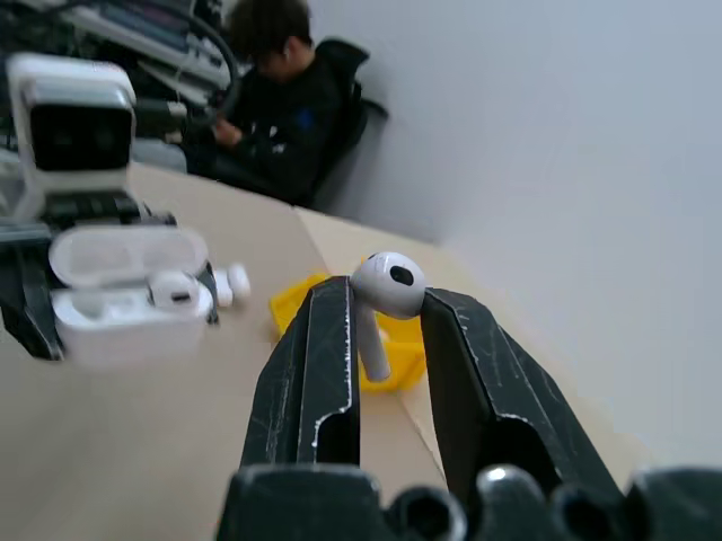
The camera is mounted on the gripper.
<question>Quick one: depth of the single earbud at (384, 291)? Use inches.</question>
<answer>Roughly 3.7 inches from the viewpoint.</answer>
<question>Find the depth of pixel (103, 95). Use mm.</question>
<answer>About 184 millimetres.</answer>
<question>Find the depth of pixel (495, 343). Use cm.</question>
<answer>7.0 centimetres.</answer>
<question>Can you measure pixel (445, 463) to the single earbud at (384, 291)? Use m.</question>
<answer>Close to 0.035 metres.</answer>
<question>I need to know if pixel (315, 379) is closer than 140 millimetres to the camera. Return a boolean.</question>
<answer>True</answer>
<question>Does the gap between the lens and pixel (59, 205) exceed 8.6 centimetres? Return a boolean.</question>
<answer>True</answer>
